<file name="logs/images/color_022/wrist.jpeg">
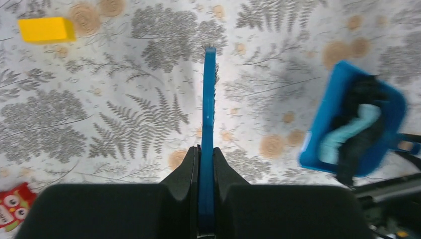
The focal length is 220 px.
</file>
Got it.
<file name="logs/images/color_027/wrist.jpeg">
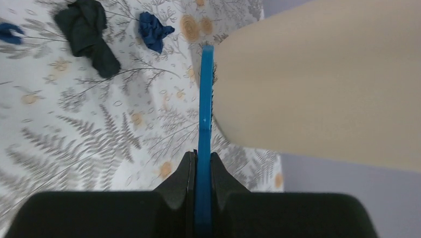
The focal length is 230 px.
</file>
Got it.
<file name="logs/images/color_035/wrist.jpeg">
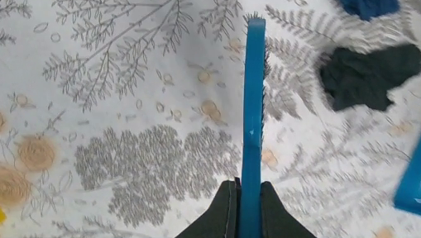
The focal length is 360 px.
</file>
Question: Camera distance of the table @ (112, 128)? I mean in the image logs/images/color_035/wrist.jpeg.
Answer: 28.7 cm.

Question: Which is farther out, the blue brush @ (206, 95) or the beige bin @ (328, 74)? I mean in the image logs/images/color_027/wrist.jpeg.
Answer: The beige bin.

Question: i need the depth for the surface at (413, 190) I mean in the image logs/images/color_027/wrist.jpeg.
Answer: 48.8 cm.

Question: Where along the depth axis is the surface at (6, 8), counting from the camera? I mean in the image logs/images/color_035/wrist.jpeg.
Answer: 26.9 cm.

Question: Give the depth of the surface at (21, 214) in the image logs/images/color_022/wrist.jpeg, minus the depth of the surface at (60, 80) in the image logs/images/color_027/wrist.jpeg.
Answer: 8.4 cm.

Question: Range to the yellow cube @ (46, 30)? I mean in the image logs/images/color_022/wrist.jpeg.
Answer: 25.8 cm.

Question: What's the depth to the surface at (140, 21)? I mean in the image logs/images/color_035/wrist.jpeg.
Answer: 26.4 cm.

